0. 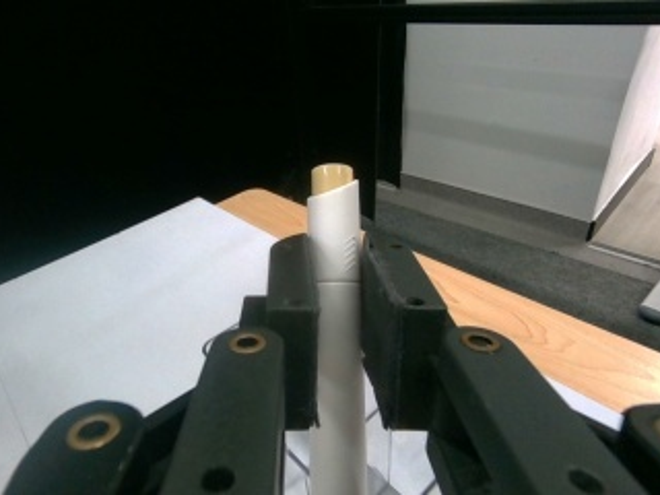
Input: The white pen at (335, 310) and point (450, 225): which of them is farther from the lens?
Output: It's point (450, 225).
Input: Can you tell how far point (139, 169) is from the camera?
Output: Around 40.5 inches.
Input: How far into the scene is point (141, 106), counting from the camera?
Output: Point (141, 106) sits about 38.9 inches away.
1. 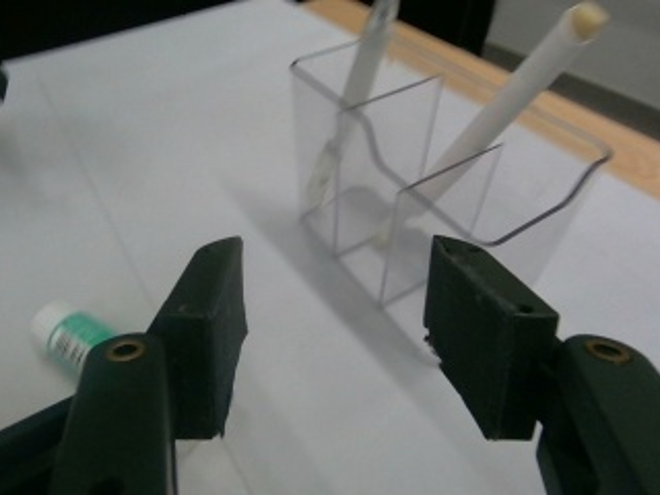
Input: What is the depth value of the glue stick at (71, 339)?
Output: Roughly 7.6 inches.
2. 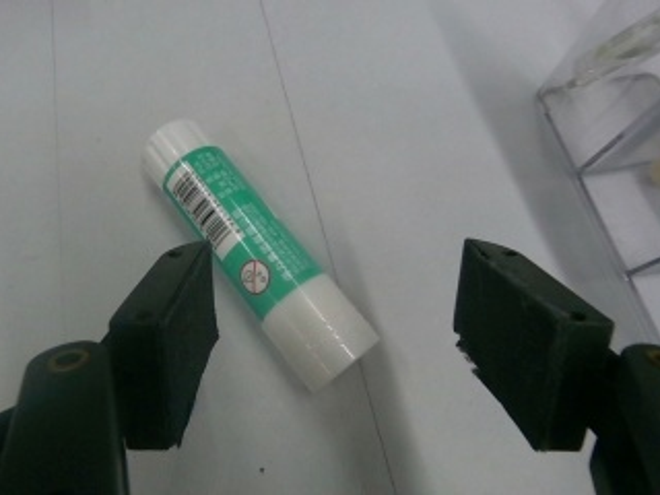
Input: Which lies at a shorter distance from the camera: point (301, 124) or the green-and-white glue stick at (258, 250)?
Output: The nearer one is the green-and-white glue stick at (258, 250).
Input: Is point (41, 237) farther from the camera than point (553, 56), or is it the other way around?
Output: It would be point (553, 56).
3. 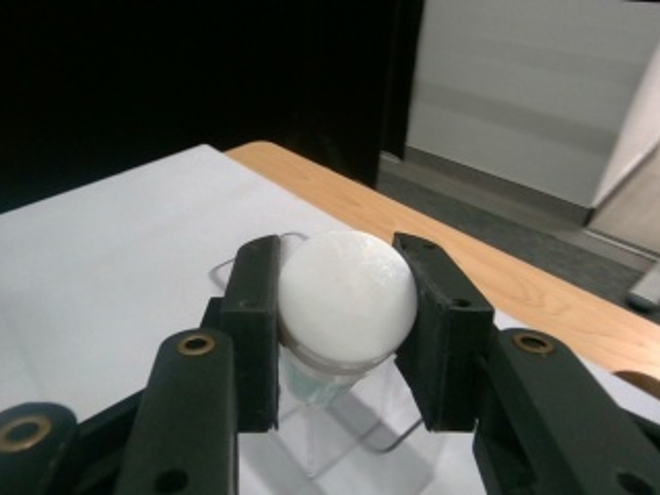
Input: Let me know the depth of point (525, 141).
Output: It's 64.4 inches away.
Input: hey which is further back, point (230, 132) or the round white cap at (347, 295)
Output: The more distant is point (230, 132).
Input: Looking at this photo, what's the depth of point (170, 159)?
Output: It's 22.7 inches away.
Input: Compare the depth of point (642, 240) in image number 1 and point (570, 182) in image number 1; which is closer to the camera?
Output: The closer one is point (570, 182) in image number 1.
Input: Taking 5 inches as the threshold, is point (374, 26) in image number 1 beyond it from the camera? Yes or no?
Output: Yes.
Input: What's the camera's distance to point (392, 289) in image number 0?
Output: Maybe 3.2 inches.
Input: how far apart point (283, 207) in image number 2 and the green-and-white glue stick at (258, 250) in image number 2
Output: roughly 1.5 inches
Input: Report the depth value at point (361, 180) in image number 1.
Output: 7.8 inches, roughly.
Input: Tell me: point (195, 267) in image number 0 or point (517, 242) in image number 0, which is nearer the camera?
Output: Point (195, 267) in image number 0 is closest.
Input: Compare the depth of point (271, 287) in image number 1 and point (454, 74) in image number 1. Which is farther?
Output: point (271, 287) in image number 1
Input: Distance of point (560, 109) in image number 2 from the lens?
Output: Point (560, 109) in image number 2 sits about 7.2 inches away.
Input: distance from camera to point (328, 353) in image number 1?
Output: I'd say 8.7 inches.
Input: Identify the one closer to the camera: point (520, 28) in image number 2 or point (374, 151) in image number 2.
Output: Point (374, 151) in image number 2, it seems.
